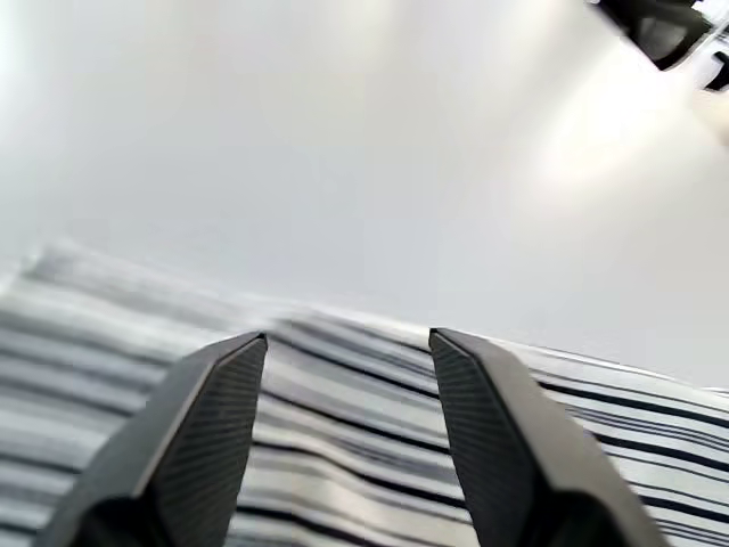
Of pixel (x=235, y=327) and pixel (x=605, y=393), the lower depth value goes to pixel (x=235, y=327).
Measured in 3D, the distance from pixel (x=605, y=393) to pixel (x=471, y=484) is 13.8 centimetres.
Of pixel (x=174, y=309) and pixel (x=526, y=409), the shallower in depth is pixel (x=526, y=409).
